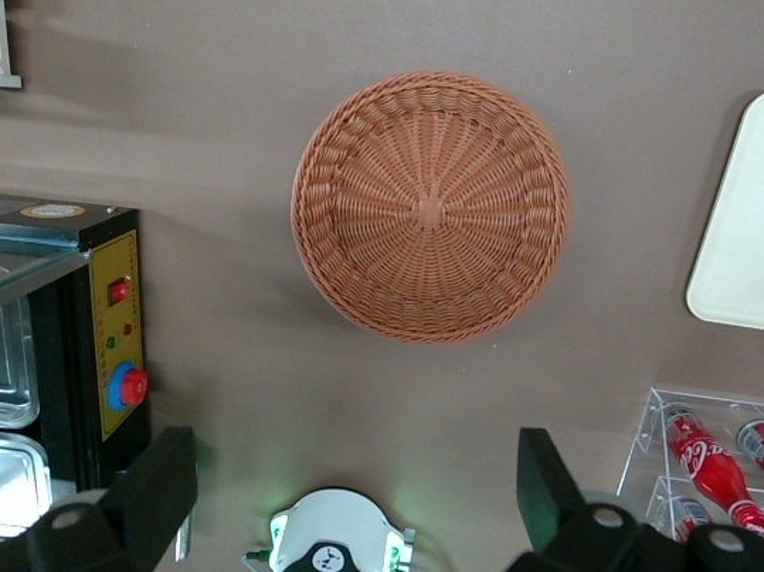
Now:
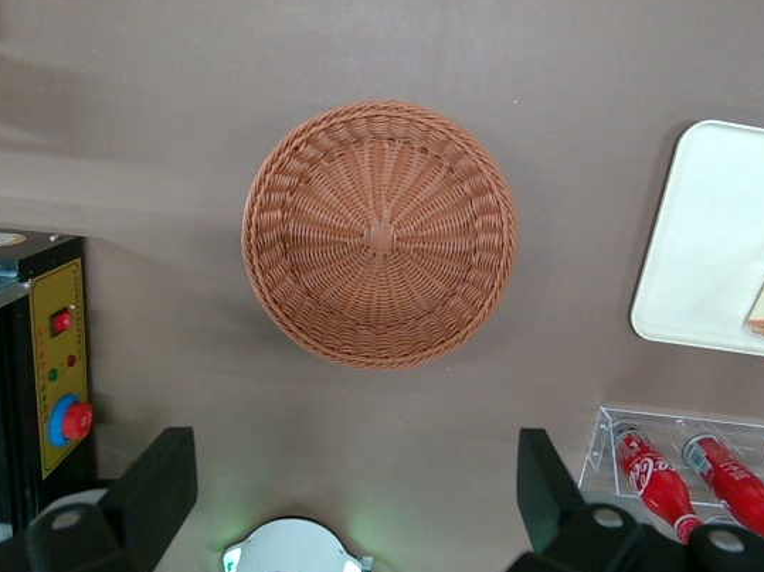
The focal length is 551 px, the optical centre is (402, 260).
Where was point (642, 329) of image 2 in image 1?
[698, 309]
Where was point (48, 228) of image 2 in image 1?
[105, 201]
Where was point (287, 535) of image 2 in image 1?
[331, 505]
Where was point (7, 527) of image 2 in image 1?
[71, 484]
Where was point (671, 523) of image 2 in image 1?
[725, 508]
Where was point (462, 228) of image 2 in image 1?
[512, 203]
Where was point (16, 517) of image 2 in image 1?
[79, 476]
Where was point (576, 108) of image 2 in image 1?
[634, 77]
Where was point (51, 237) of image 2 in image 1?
[108, 209]
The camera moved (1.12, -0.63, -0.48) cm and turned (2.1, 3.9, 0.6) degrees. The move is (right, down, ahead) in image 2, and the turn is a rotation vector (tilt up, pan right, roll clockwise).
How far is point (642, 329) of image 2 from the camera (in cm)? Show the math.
Same point in image 1: (698, 309)
Lens distortion: small
With the camera's turn undone = (698, 309) rotated by (-2.1, -3.9, -0.6) degrees = (653, 325)
Disparity in x = 653 − 642 = 11 px
Pixels from centre = 653 − 402 = 251 px
Depth = (focal length × move right − pixels from centre × move ahead) ÷ disparity = (551 × 1.12 − 251 × (-0.48)) ÷ 11 = (617.12 − (-120.48)) ÷ 11 = 737.6 ÷ 11 = 67.1 cm
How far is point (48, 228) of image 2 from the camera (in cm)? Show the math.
Same point in image 1: (105, 201)
Lens distortion: small
With the camera's turn undone = (105, 201) rotated by (-2.1, -3.9, -0.6) degrees = (55, 223)
Disparity in x = 55 − 48 = 7 px, too small to triangulate
Depth by eye ≈ 63.5 cm
